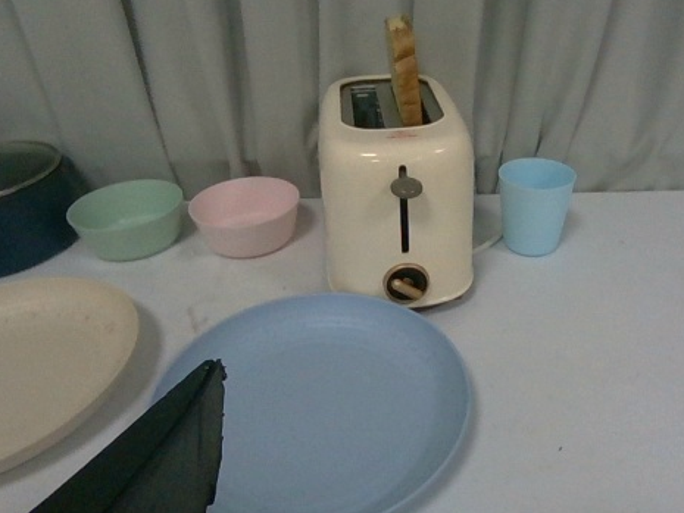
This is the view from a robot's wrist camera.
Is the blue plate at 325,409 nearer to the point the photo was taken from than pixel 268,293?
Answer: Yep
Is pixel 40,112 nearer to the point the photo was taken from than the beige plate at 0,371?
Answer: Nope
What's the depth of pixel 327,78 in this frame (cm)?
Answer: 61.3 centimeters
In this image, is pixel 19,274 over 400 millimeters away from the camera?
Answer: Yep
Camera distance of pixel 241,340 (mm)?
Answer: 491 millimeters
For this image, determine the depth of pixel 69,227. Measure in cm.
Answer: 67.0 centimeters
